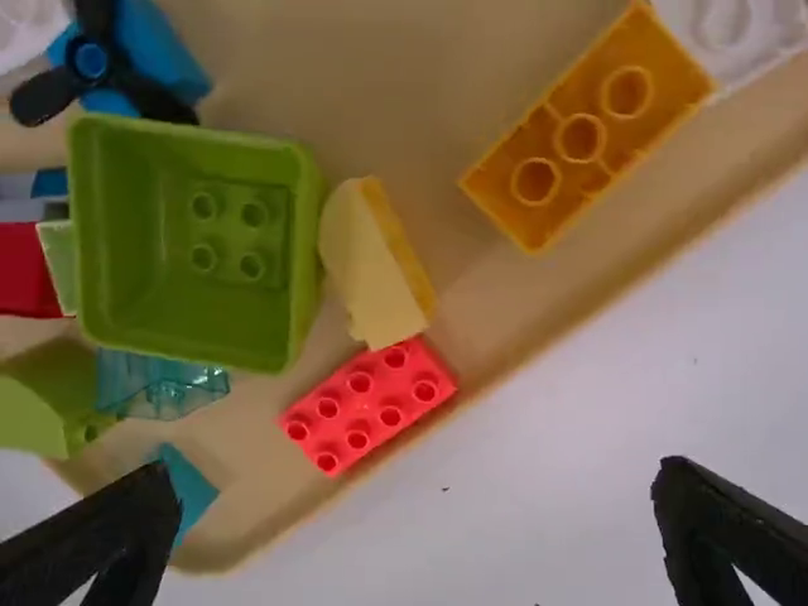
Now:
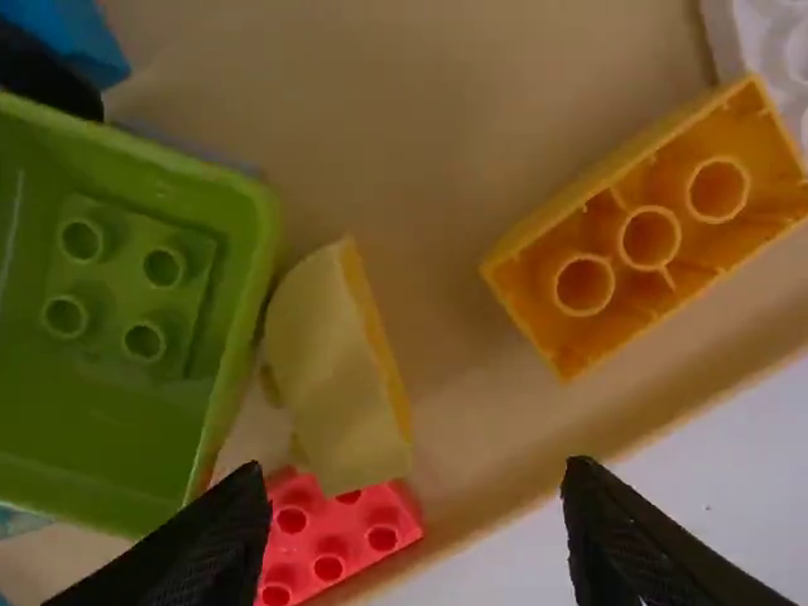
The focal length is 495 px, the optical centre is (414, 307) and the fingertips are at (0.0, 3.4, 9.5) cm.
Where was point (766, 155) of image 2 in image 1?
[663, 59]
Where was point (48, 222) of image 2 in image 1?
[183, 201]
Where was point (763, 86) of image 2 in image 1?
[647, 5]
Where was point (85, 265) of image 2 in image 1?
[208, 222]
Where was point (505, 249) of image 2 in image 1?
[473, 164]
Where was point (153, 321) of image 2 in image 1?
[254, 252]
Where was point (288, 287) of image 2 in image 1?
[327, 211]
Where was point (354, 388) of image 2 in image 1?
[382, 277]
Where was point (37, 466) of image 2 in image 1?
[198, 341]
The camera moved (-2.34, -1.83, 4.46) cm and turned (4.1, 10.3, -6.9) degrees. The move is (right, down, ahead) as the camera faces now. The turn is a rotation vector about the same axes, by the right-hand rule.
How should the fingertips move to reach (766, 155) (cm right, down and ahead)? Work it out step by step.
In image 1: (663, 59)
Lens distortion: small
Without the rotation = (663, 59) rotated by (-4.1, -10.3, 6.9) degrees = (577, 141)
Disparity in x = 577 - 766 = -189 px
Pixels from centre = 577 - 414 = 163 px
Depth = (focal length × move right - pixels from centre × move ahead) / disparity = (495 × (-2.34) - 163 × 4.46) / (-189) = (-1158.3 - 726.98) / (-189) = -1885.28 / (-189) = 10.0 cm
Right of the camera = (x - centre x) × depth / focal length = (766 - 414) × 10.0 / 495 = 7.1 cm
Down from the camera = (y - centre y) × depth / focal length = (155 - 307) × 10.0 / 495 = -3.1 cm
Offset = (right, down, depth) - fingertips = (7.1, -3.1, 10.0) - (0.0, 3.4, 9.5) = (7.1, -6.5, 0.5) cm
Between the fingers? no
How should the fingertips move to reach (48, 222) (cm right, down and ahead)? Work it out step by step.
In image 1: (183, 201)
Lens distortion: small
Without the rotation = (183, 201) rotated by (-4.1, -10.3, 6.9) degrees = (83, 193)
Disparity in x = 83 - 48 = 35 px
Pixels from centre = 83 - 414 = -331 px
Depth = (focal length × move right - pixels from centre × move ahead) / disparity = (495 × (-2.34) - (-331) × 4.46) / 35 = (-1158.3 - (-1476.26)) / 35 = 317.96 / 35 = 9.1 cm
Right of the camera = (x - centre x) × depth / focal length = (48 - 414) × 9.1 / 495 = -6.7 cm
Down from the camera = (y - centre y) × depth / focal length = (222 - 307) × 9.1 / 495 = -1.6 cm
Offset = (right, down, depth) - fingertips = (-6.7, -1.6, 9.1) - (0.0, 3.4, 9.5) = (-6.7, -5.0, -0.4) cm
Between the fingers? no
